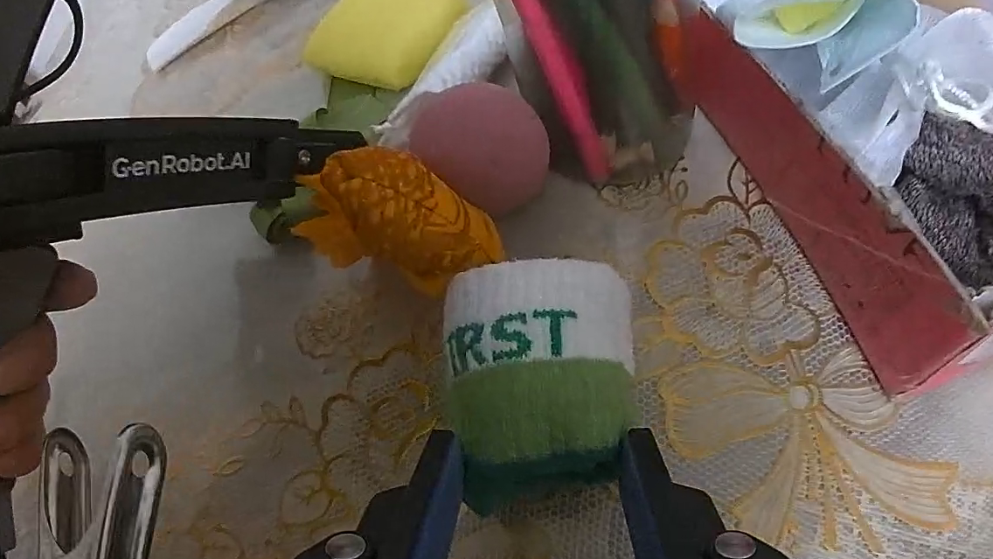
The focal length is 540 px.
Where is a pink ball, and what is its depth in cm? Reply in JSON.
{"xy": [478, 135], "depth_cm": 14.1}
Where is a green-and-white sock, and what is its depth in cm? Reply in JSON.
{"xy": [541, 403], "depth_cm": 11.7}
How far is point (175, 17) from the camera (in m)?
0.336
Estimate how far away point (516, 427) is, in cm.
11.7
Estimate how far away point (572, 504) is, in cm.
14.0
